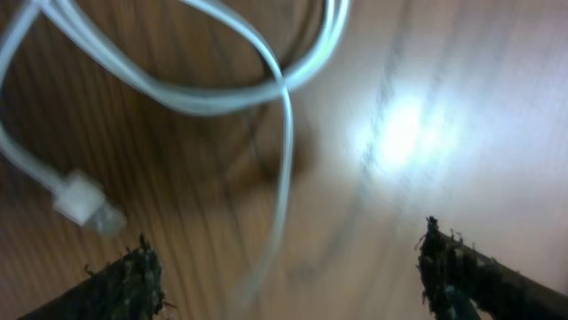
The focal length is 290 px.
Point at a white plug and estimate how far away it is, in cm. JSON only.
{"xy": [82, 204], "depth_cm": 12.2}
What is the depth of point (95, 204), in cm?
12.3
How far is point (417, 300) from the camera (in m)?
0.175
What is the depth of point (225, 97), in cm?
11.6
